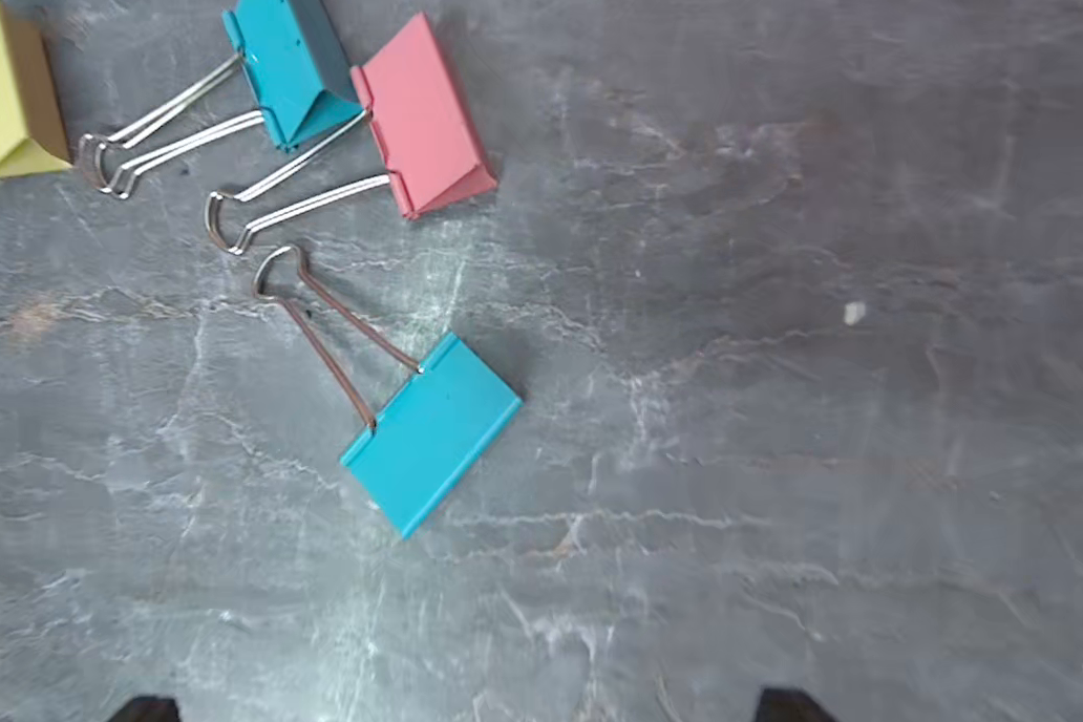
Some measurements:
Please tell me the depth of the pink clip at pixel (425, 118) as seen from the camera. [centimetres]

22.6 centimetres

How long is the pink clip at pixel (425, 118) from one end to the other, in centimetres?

5.4 centimetres

